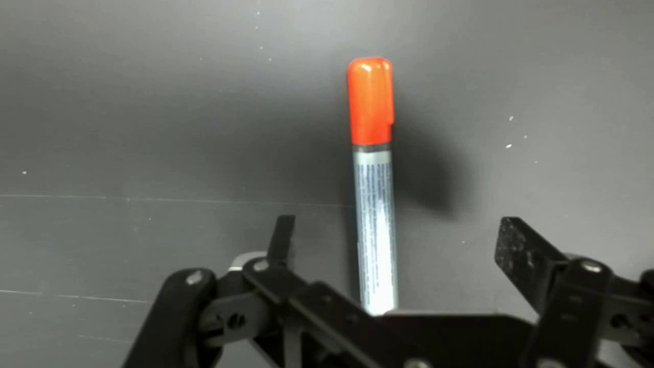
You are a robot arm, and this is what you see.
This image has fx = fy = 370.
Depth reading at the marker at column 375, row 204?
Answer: 7.1 inches
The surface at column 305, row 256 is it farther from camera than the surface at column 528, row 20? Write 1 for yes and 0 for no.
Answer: 1
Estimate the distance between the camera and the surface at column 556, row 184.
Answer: 7.4 inches
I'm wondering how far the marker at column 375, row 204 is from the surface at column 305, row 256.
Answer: 2.0 inches
